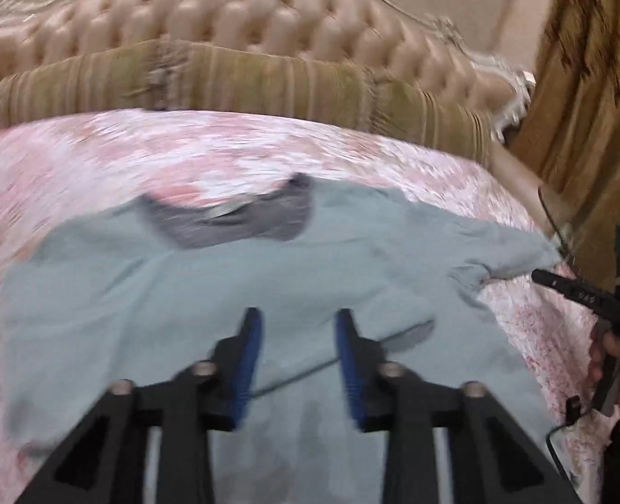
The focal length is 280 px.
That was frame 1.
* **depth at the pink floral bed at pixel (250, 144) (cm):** 31.8
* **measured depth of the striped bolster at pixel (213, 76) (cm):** 49.9
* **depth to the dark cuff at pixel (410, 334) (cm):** 19.3
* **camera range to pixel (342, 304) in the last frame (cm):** 19.5
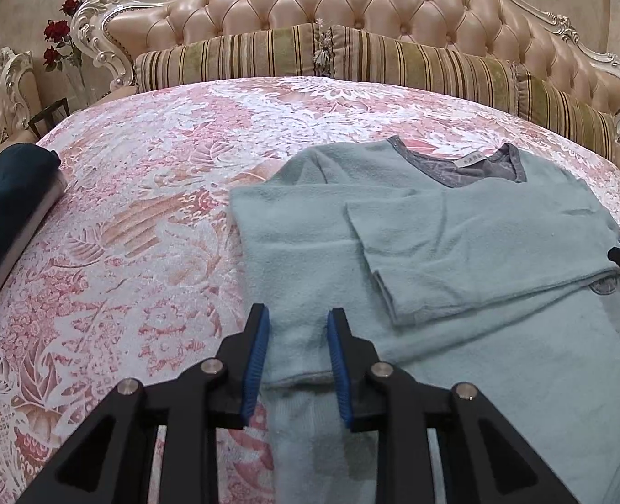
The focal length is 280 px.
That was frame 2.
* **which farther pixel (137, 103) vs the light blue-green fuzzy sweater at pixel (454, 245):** pixel (137, 103)
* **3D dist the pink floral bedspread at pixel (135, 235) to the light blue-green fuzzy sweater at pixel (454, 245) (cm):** 20.9
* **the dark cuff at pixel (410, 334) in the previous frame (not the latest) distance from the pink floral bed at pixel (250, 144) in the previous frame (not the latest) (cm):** 27.1
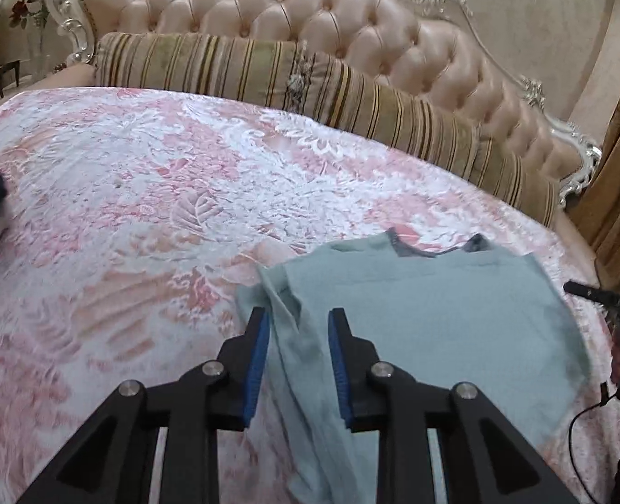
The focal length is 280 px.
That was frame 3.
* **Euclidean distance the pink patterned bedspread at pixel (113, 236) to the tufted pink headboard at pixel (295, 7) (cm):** 75.3
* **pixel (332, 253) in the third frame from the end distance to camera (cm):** 22.4
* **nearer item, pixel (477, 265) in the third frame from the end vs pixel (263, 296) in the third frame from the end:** pixel (263, 296) in the third frame from the end
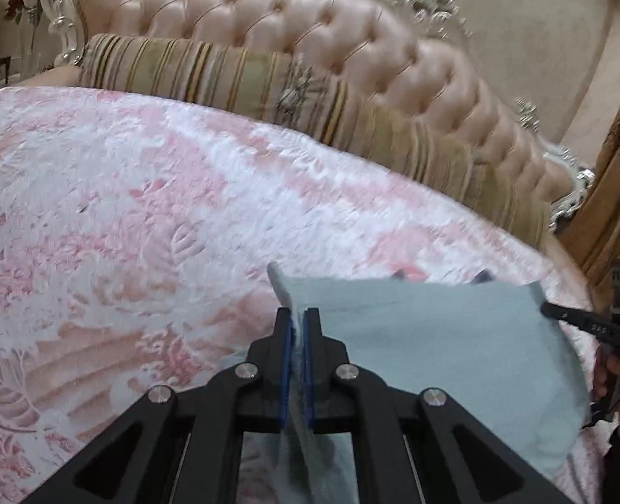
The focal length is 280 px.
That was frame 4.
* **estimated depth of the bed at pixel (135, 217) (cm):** 16.3
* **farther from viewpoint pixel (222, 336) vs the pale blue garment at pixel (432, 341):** pale blue garment at pixel (432, 341)
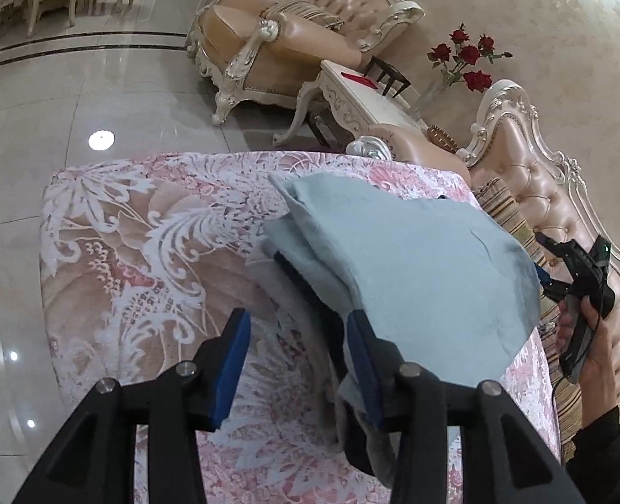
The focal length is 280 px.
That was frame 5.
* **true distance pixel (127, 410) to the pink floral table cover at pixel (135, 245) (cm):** 14.3
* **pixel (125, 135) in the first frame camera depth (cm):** 27.4
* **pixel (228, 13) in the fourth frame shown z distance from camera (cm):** 50.5
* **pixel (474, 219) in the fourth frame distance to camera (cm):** 42.6
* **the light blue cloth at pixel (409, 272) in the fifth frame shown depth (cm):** 19.9
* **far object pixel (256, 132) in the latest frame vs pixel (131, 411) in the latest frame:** pixel (256, 132) in the latest frame
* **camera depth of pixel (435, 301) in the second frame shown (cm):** 12.8
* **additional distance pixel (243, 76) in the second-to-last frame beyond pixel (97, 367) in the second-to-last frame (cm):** 39.0
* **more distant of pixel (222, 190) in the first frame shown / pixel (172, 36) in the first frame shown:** pixel (172, 36) in the first frame shown
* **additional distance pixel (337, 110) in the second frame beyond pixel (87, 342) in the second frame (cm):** 17.5
